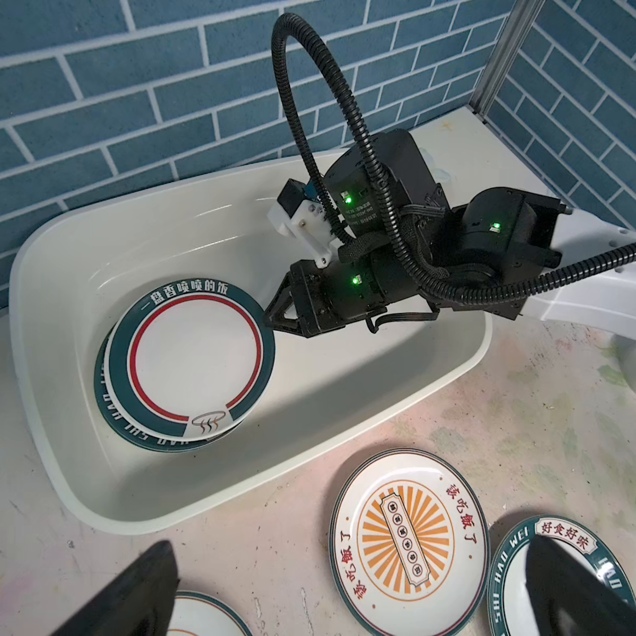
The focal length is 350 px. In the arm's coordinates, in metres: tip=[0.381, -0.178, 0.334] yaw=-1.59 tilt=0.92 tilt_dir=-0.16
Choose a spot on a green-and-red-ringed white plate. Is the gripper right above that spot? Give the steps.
Green-and-red-ringed white plate: pixel (195, 358)
Where the gripper would land: (292, 536)
Offset right in the picture ≈ -0.125 m
Offset up in the picture ≈ 0.179 m
Picture right, in the arm's axes = (cos(yaw), sin(yaw)) = (cos(-1.59), sin(-1.59)) = (-0.019, -1.000)
Picture up, in the arm's axes = (-sin(yaw), cos(yaw)) = (1.000, -0.019)
Move = offset right * picture right + offset up * picture up = -0.125 * (-0.019, -1.000) + 0.179 * (1.000, -0.019) = (0.181, 0.122) m
New position = tip + move = (0.381, -0.178) + (0.181, 0.122) = (0.562, -0.056) m
Length of the move = sqrt(0.181^2 + 0.122^2) = 0.218 m
Lined up (within 0.02 m)? 0.218 >= 0.02, so no
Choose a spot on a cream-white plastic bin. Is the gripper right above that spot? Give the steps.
Cream-white plastic bin: pixel (36, 308)
Where the gripper would land: (292, 536)
Offset right in the picture ≈ -0.264 m
Offset up in the picture ≈ 0.194 m
Picture right, in the arm's axes = (cos(yaw), sin(yaw)) = (cos(-1.59), sin(-1.59)) = (-0.019, -1.000)
Picture up, in the arm's axes = (-sin(yaw), cos(yaw)) = (1.000, -0.019)
Move = offset right * picture right + offset up * picture up = -0.264 * (-0.019, -1.000) + 0.194 * (1.000, -0.019) = (0.199, 0.260) m
New position = tip + move = (0.381, -0.178) + (0.199, 0.260) = (0.580, 0.082) m
Length of the move = sqrt(0.199^2 + 0.260^2) = 0.327 m
Lined up (within 0.02 m)? 0.327 >= 0.02, so no
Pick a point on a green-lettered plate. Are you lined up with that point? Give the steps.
Green-lettered plate: pixel (500, 578)
Where the gripper would land: (292, 536)
Offset right in the picture ≈ 0.230 m
Offset up in the picture ≈ -0.043 m
Picture right, in the arm's axes = (cos(yaw), sin(yaw)) = (cos(-1.59), sin(-1.59)) = (-0.019, -1.000)
Picture up, in the arm's axes = (-sin(yaw), cos(yaw)) = (1.000, -0.019)
Move = offset right * picture right + offset up * picture up = 0.230 * (-0.019, -1.000) + (-0.043) * (1.000, -0.019) = (-0.047, -0.229) m
New position = tip + move = (0.381, -0.178) + (-0.047, -0.229) = (0.334, -0.407) m
Length of the move = sqrt((-0.047)^2 + (-0.229)^2) = 0.234 m
Lined up (within 0.02 m)? 0.234 >= 0.02, so no
